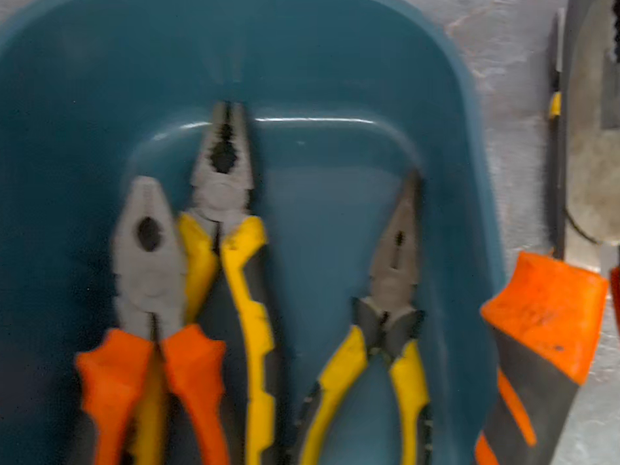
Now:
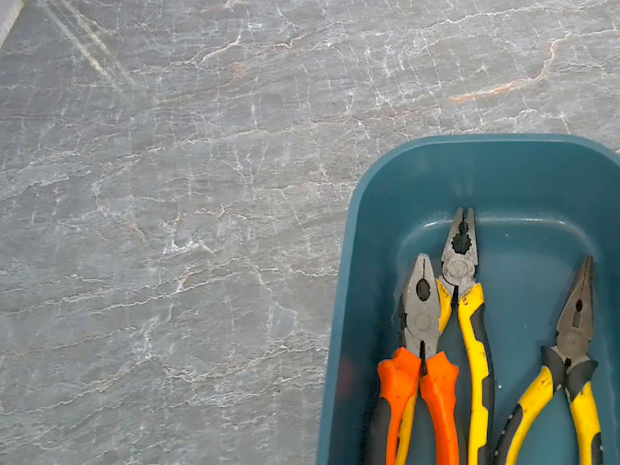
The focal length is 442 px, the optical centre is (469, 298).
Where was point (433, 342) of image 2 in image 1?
[174, 313]
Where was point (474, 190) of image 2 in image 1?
[245, 75]
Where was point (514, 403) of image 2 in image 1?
[312, 381]
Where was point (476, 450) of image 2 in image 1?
[258, 453]
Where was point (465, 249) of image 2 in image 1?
[228, 166]
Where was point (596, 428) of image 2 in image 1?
[422, 399]
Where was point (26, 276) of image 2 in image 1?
out of view
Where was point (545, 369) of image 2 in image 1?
[355, 330]
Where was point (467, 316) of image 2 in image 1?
[236, 267]
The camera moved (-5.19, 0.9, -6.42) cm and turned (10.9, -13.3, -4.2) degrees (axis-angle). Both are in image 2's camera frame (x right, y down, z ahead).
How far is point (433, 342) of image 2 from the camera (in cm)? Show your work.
Match in image 1: (174, 313)
Lens distortion: small
With the camera's turn undone = (174, 313) rotated by (-10.9, 13.3, 4.2) degrees = (297, 376)
Disparity in x = 297 - 433 = -136 px
Pixels from centre = 297 - 469 = -172 px
Depth = (focal length * move right - pixels from centre * move ahead) / disparity = (442 * (-5.19) - (-172) * (-6.42)) / (-136) = (-2293.98 - 1104.24) / (-136) = -3398.22 / (-136) = 25.0 cm
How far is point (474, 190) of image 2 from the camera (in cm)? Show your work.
Match in image 1: (245, 75)
Lens distortion: small, but non-square pixels can throw off triangulation
Depth ~ 29.0 cm
